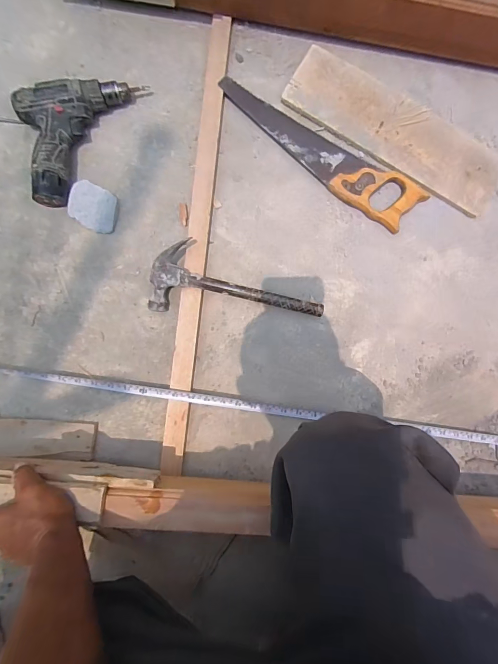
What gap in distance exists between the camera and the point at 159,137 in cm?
65.2

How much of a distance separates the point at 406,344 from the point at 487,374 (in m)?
0.160

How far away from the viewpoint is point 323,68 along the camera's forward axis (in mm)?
660

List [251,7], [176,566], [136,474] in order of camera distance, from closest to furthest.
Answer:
[136,474], [176,566], [251,7]

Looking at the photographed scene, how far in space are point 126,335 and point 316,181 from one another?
431 millimetres

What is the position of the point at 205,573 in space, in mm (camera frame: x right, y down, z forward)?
(-68, 384, 580)

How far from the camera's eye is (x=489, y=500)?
1.870 ft

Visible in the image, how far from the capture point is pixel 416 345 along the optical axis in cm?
62.8

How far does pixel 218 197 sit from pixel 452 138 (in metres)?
0.460

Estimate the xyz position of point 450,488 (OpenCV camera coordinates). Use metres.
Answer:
(0.199, 0.153, 0.341)

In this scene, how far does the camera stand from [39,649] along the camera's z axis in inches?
11.39

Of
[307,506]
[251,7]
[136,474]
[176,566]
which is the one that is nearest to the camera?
[307,506]

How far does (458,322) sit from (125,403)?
60.1 cm

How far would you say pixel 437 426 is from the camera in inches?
24.02

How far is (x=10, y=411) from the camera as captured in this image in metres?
0.599

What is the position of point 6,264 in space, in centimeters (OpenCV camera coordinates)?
(-39.3, -11.1, 61.7)

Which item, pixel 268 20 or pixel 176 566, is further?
pixel 268 20

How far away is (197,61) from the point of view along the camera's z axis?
681 millimetres

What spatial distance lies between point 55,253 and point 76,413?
0.268m

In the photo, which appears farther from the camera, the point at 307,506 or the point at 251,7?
the point at 251,7

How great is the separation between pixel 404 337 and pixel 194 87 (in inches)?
23.54

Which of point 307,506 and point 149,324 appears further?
point 149,324

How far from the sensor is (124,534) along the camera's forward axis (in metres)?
0.574
